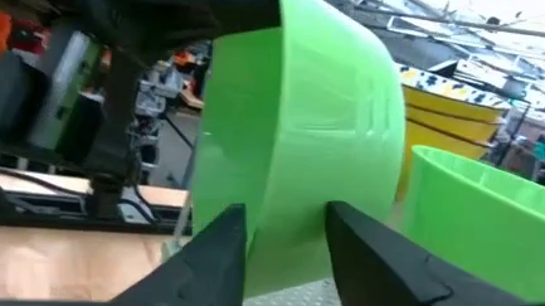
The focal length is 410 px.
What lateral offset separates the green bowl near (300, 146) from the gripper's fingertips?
right 3 mm
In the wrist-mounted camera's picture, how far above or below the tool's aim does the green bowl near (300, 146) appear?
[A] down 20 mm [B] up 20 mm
B
